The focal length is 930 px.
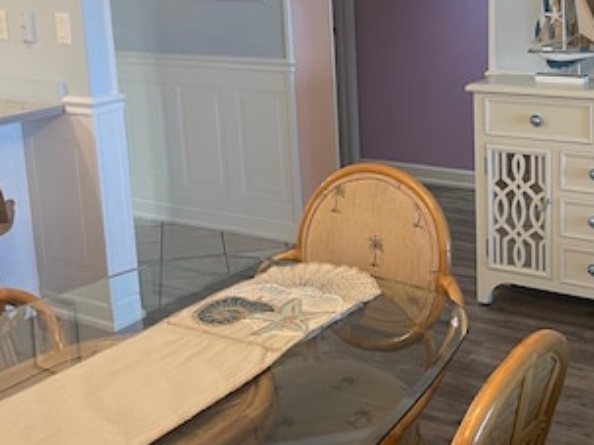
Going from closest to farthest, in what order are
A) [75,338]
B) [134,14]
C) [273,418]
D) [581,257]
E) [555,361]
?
[555,361]
[273,418]
[75,338]
[581,257]
[134,14]

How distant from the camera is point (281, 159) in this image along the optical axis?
468 centimetres

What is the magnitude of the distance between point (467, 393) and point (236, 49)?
7.53 ft

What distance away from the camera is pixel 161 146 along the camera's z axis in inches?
202

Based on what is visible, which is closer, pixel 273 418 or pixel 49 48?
pixel 273 418

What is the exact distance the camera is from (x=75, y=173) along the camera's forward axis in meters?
3.70

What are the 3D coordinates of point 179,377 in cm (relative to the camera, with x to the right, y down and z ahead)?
(-21, 28, 176)

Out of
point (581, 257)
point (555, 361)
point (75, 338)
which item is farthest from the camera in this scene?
point (581, 257)

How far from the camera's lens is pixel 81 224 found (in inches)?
148

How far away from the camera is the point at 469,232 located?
480 cm

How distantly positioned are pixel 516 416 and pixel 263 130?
3.51 m

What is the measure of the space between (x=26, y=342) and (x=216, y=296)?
0.41 m

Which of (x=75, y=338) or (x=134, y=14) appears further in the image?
(x=134, y=14)

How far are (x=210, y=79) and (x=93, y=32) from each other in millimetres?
1323

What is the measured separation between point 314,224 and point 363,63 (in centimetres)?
346

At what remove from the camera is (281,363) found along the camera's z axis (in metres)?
1.86

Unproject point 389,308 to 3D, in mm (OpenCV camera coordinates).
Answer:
(214, 197, 2167)

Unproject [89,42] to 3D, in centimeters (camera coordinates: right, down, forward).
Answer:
(-76, -67, 351)

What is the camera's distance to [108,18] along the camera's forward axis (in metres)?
3.58

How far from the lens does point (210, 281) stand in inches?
93.9

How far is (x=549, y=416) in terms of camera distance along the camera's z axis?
145 cm

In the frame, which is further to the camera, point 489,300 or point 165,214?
point 165,214

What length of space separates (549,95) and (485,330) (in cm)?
93
